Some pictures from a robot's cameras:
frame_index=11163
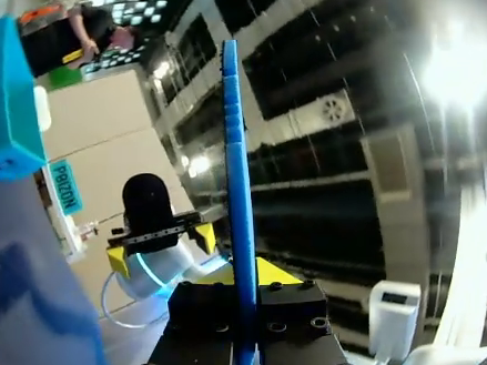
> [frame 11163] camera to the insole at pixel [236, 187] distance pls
Somewhere near 0.08 metres.
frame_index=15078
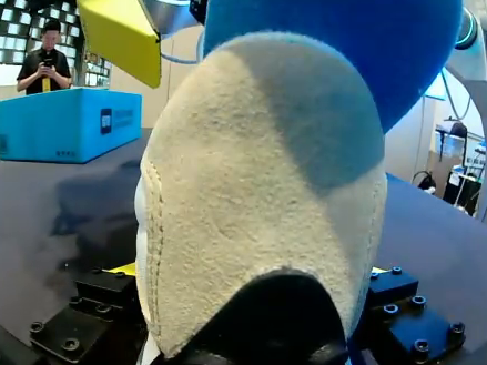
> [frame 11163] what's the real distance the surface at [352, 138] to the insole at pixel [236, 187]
Estimated: 3.67 metres.
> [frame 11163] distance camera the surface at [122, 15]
Around 4.45 metres.
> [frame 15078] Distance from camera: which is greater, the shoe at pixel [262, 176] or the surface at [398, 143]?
Looks like the surface at [398, 143].
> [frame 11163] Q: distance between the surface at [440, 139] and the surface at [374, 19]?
It comes to 1.83 metres.
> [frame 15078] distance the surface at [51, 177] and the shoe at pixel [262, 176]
It's about 0.38 metres.
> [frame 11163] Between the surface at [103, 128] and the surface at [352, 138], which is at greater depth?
My answer is the surface at [352, 138].
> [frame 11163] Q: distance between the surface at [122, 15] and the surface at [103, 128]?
Around 4.82 metres, point to point.
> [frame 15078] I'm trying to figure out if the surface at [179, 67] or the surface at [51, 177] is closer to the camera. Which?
The surface at [51, 177], it seems.
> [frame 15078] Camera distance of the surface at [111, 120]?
The surface at [111, 120] sits about 0.46 metres away.
